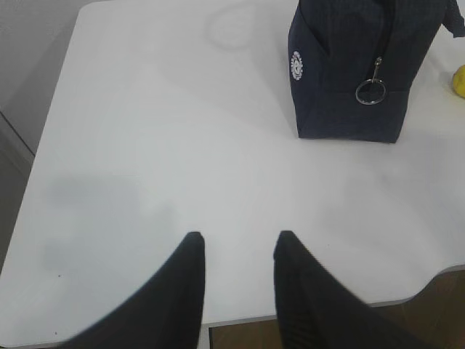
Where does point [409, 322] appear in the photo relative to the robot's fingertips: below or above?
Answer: below
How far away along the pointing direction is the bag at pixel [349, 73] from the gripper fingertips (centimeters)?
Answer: 28.0
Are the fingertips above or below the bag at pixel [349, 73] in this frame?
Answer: below
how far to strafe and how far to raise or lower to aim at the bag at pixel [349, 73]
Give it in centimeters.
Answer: 11.5 right and 2.9 up
